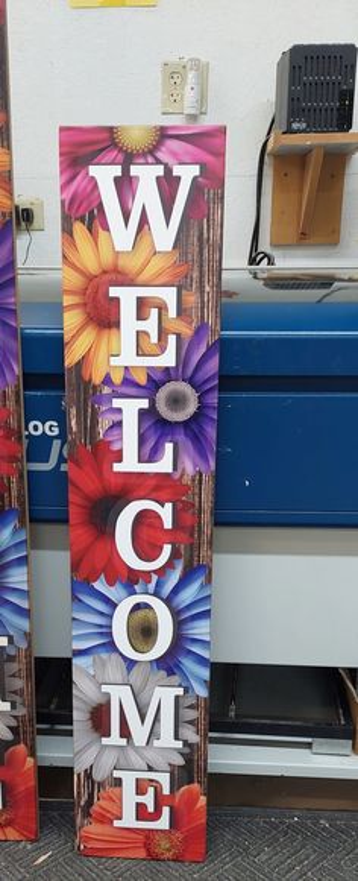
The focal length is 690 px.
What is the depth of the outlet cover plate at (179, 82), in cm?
175.2
